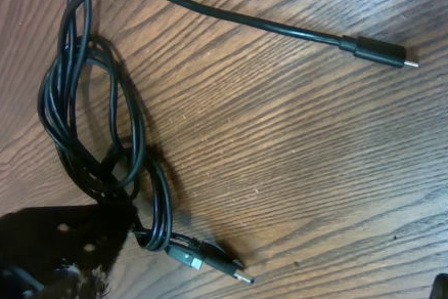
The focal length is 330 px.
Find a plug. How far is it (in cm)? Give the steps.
Location: (378, 51)
Edges: (341, 41), (406, 58)
Apparent size = sqrt((406 - 341)**2 + (58 - 41)**2) = 67 px
True size ~ 3.1 cm
Distance = focal length * true size / apparent size = 330 * 3.1 / 67 = 15.3 cm
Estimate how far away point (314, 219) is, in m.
0.215
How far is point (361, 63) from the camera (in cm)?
16.3
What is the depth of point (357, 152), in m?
0.184
